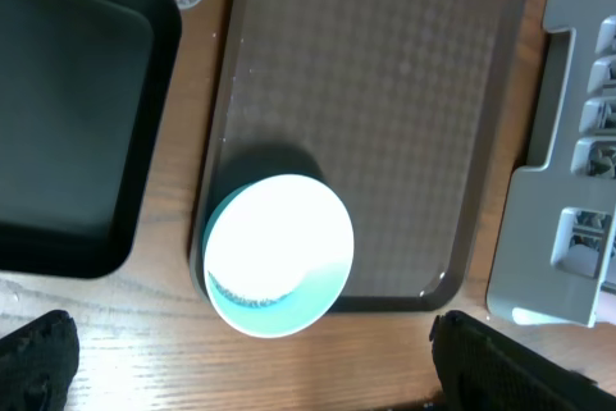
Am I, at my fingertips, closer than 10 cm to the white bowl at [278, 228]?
No.

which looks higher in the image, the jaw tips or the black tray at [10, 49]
The black tray at [10, 49].

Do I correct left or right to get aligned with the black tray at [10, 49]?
left

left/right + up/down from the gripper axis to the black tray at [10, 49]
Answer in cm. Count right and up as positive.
[-14.9, 3.6]

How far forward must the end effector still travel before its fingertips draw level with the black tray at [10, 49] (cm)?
19.4

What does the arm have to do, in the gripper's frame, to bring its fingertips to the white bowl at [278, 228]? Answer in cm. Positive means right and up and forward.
[2.0, -10.4, 21.3]

